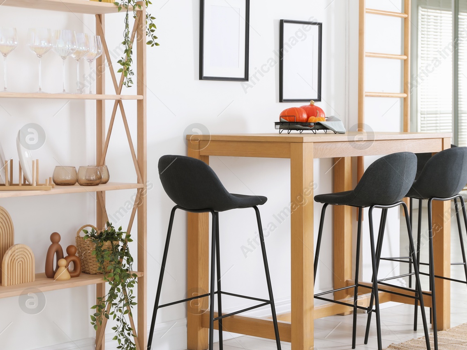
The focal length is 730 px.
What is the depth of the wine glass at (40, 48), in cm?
283.8
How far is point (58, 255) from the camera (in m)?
3.05
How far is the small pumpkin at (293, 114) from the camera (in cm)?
382.0
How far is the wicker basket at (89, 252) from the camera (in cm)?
314.6
